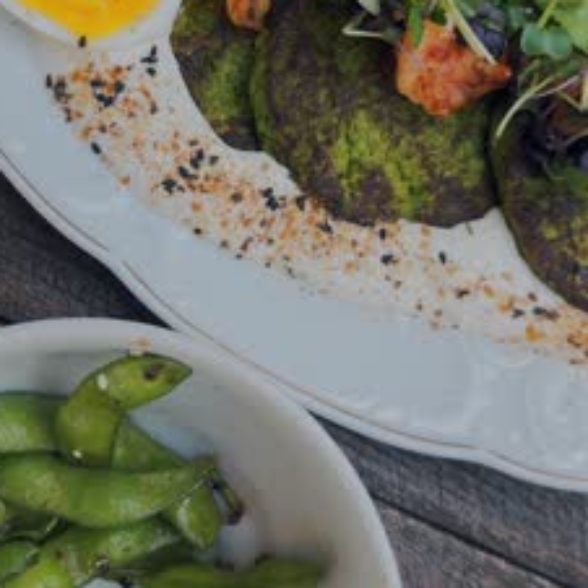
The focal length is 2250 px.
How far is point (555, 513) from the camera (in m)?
0.547
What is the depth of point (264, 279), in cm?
53.9
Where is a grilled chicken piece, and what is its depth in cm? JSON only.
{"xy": [446, 71], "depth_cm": 52.2}
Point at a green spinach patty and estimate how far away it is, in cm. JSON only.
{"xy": [217, 61], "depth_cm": 54.2}
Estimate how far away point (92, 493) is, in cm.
47.3
